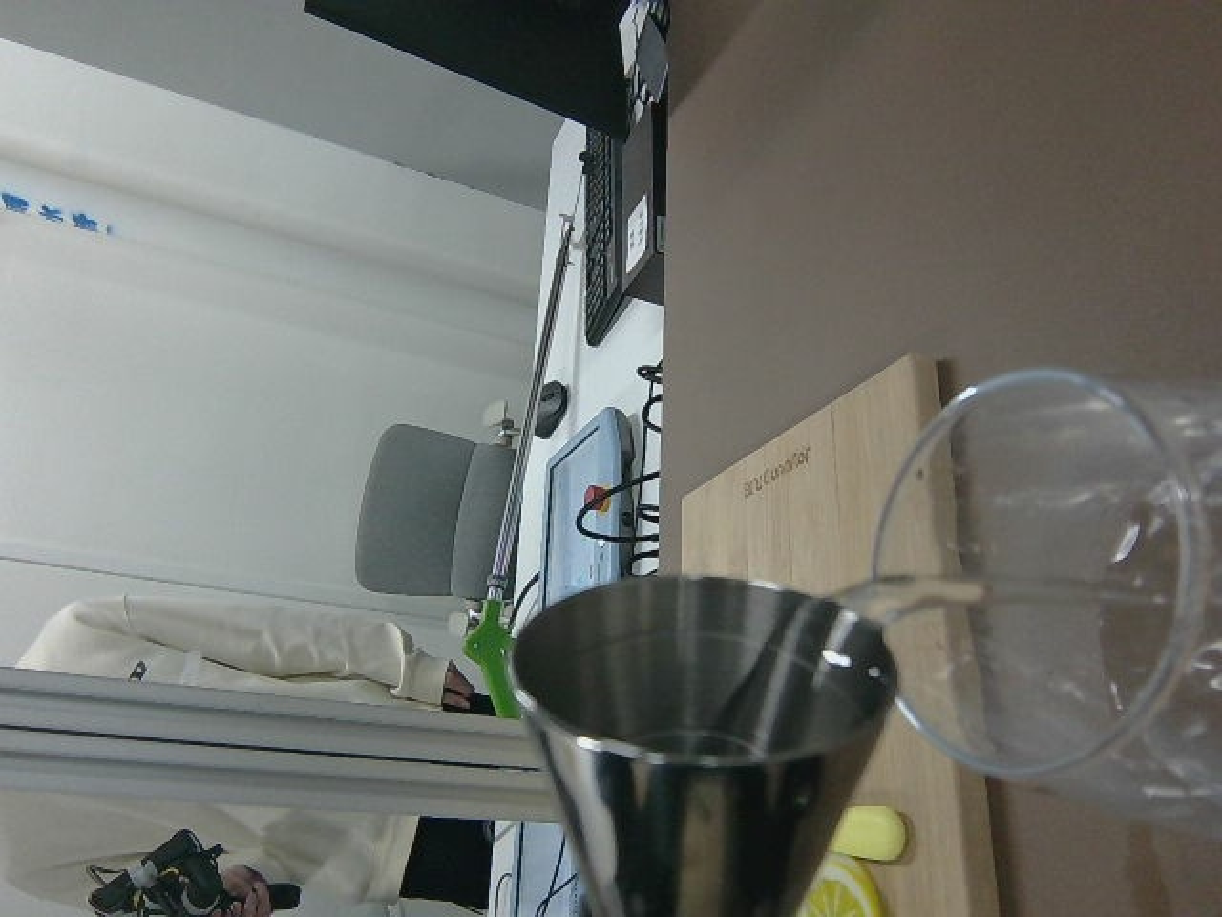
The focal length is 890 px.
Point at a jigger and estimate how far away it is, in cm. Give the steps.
Pixel: (722, 801)
Endpoints: (539, 746), (871, 746)
Apparent span = 871 - 539 = 332 px
Actual span ≈ 6.6 cm
Distance = focal length · actual span / apparent span = 890 · 6.6 / 332 = 17.7 cm
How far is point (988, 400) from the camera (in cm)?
14.8
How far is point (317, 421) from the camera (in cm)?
264.8
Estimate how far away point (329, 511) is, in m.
2.586
